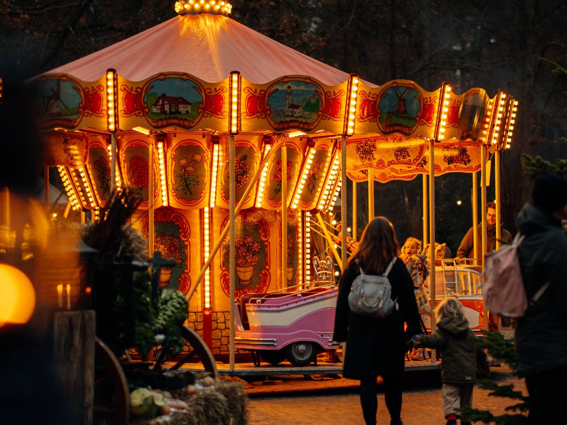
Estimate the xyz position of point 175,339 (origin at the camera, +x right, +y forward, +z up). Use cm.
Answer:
(-83, 1265, -97)

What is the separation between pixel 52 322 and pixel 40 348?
225cm

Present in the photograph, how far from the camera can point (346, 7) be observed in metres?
50.7

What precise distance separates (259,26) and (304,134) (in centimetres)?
2113

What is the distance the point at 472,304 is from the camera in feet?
81.6

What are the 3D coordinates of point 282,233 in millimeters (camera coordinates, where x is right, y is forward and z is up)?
(-17, 24587, -314)

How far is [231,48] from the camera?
24201mm

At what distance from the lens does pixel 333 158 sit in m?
25.4

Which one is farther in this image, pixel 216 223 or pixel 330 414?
pixel 216 223

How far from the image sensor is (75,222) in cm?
1246

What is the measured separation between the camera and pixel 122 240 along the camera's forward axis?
39.1 ft

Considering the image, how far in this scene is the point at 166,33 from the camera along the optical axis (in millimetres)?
24614

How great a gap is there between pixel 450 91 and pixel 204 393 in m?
11.3

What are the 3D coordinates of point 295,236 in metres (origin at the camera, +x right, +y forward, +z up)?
(0.19, 25.45, -0.37)

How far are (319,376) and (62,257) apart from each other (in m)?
12.7

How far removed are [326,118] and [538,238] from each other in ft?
36.8

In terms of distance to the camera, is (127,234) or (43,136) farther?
(127,234)

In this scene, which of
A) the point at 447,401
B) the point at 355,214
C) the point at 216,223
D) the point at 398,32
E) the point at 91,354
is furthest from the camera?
the point at 398,32

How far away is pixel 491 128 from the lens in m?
24.2

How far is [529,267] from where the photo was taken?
9.95 meters

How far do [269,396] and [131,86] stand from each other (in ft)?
13.8

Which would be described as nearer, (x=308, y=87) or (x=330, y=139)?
(x=308, y=87)

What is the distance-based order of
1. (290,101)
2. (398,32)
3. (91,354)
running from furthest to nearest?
(398,32)
(290,101)
(91,354)
